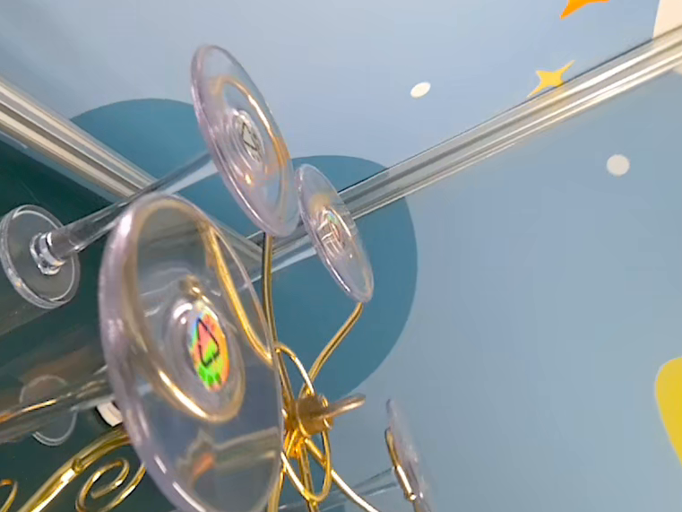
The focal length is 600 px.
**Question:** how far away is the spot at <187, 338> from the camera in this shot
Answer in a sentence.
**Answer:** The spot at <187, 338> sits 13.1 centimeters from the camera.

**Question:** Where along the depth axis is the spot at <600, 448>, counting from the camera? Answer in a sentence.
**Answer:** Seen from the camera, the spot at <600, 448> lies at a depth of 77.6 centimeters.

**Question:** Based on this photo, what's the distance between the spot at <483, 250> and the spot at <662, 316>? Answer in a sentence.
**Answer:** The straight-line distance between the spot at <483, 250> and the spot at <662, 316> is 21.2 centimeters.

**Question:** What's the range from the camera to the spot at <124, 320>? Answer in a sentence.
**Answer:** Relative to the camera, the spot at <124, 320> sits at a depth of 11.4 centimeters.

